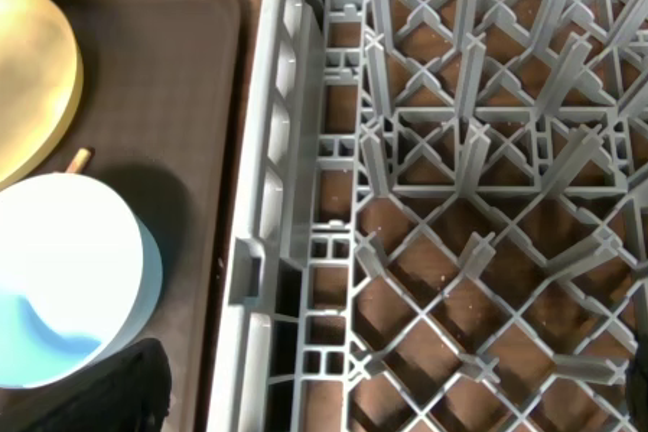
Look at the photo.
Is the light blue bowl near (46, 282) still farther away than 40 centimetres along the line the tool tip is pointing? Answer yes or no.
no
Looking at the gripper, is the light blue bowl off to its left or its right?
left
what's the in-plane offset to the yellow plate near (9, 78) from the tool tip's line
left by 29.0 centimetres, up by 1.3 centimetres
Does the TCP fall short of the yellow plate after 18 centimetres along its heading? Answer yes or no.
yes
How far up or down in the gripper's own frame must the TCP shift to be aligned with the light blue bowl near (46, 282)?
down by 9.8 centimetres
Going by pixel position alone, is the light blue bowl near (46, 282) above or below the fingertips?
above
